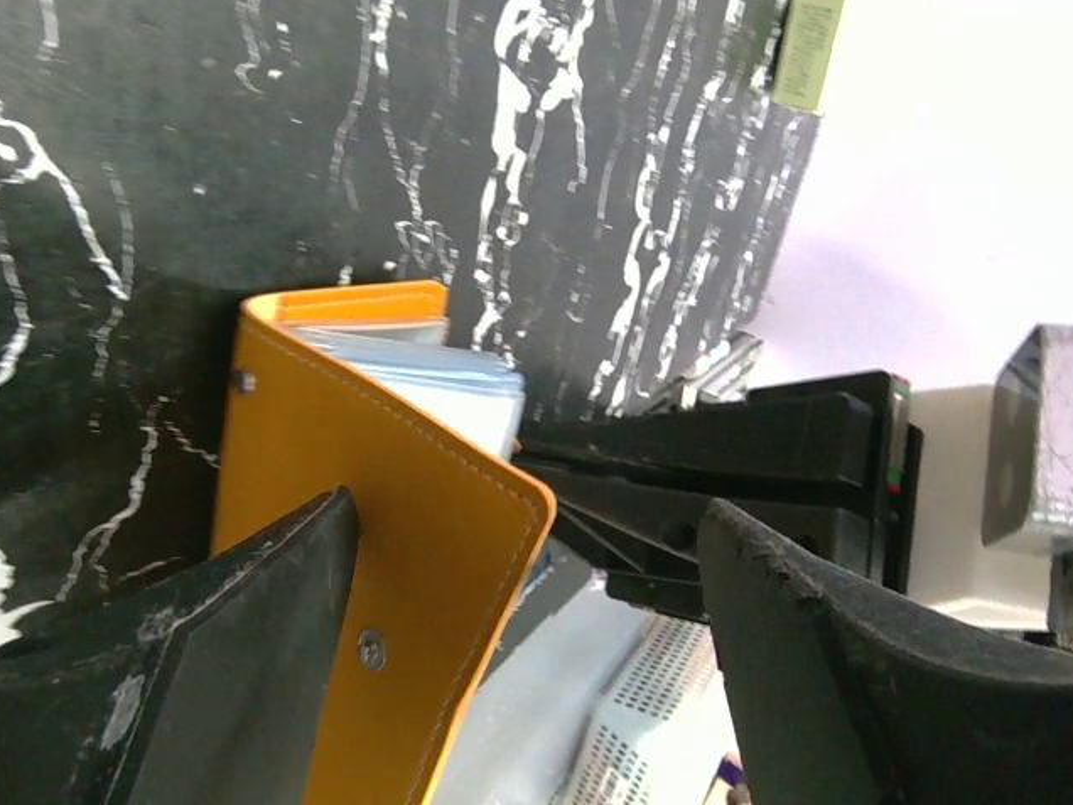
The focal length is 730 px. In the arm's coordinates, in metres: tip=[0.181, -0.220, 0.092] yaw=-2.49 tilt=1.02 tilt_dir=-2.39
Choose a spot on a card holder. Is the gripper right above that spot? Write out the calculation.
Card holder: pixel (323, 434)
Going straight down, the gripper lands at: (249, 359)
Gap right in the picture ≈ -0.012 m, after correcting for the viewing angle (in raw pixels, the point is right of the landing spot)
Gap up in the picture ≈ 0.005 m, after correcting for the viewing angle (in raw pixels, the point is below the landing spot)
Picture right, in the arm's axes = (cos(yaw), sin(yaw)) = (cos(-2.49), sin(-2.49)) = (-0.795, -0.606)
Picture up, in the arm's axes = (-sin(yaw), cos(yaw)) = (0.606, -0.795)
Move = gap right · picture right + gap up · picture up = -0.012 · (-0.795, -0.606) + 0.005 · (0.606, -0.795) = (0.013, 0.003) m
New position = tip + move = (0.181, -0.220) + (0.013, 0.003) = (0.194, -0.217) m
Length of the move = √(0.013² + 0.003²) = 0.013 m
Lined up (within 0.02 m)? 0.013 < 0.02, so yes
